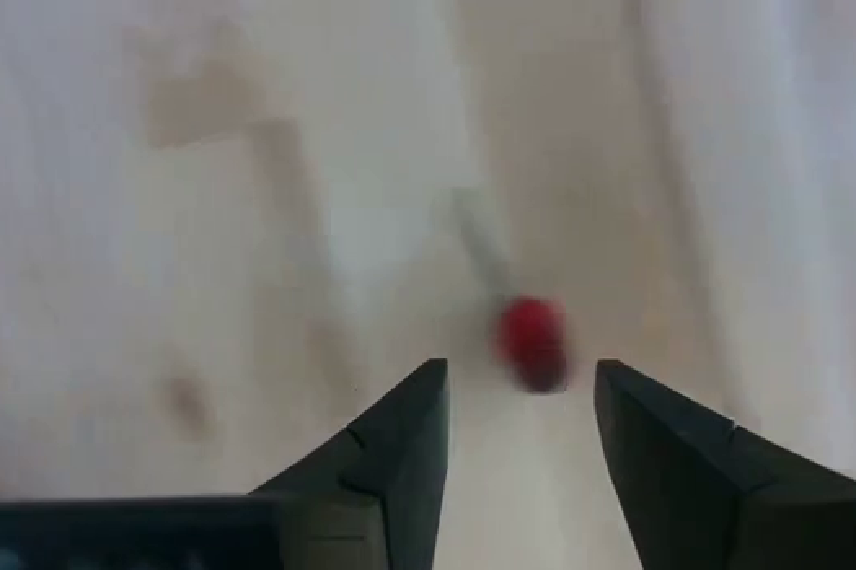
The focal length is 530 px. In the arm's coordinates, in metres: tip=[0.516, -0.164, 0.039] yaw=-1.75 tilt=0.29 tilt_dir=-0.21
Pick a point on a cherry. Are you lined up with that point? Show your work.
Cherry: at (533, 341)
Where the gripper would land: (525, 352)
Offset right in the picture: about 0.002 m
Offset up in the picture: about 0.003 m
Picture right, in the arm's axes = (cos(yaw), sin(yaw)) = (cos(-1.75), sin(-1.75)) = (-0.178, -0.984)
Picture up, in the arm's axes = (-sin(yaw), cos(yaw)) = (0.984, -0.178)
Move = offset right * picture right + offset up * picture up = 0.002 * (-0.178, -0.984) + 0.003 * (0.984, -0.178) = (0.003, -0.003) m
Goal = tip + move = (0.516, -0.164) + (0.003, -0.003) = (0.519, -0.167) m
Length of the move = sqrt(0.003^2 + (-0.003)^2) = 0.004 m
Lined up (within 0.02 m)? 0.004 < 0.02, so yes
